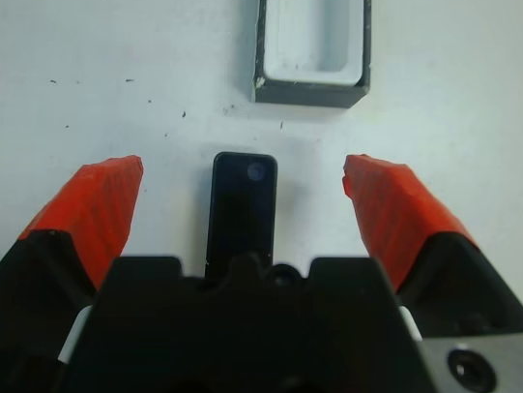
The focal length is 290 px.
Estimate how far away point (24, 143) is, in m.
0.132
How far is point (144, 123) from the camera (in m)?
0.135
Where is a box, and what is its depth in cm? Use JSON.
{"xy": [308, 91], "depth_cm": 12.3}
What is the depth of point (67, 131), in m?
0.134
